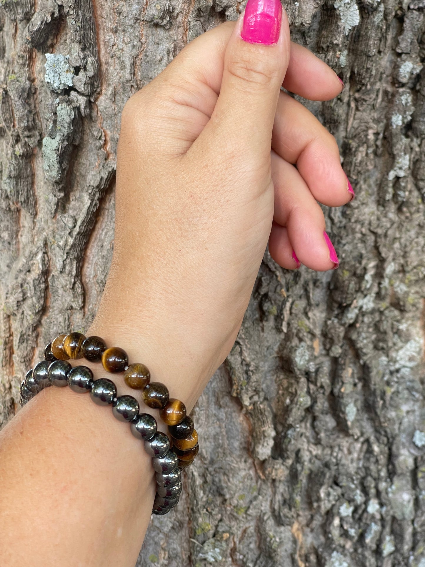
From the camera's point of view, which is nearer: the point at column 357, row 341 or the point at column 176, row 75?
point at column 176, row 75
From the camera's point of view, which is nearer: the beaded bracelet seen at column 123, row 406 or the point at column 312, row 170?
beaded bracelet seen at column 123, row 406
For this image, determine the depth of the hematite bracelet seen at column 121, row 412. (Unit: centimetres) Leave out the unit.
20.6
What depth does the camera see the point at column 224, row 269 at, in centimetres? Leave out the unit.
23.1
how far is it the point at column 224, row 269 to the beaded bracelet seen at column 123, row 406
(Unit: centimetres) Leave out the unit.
5.9
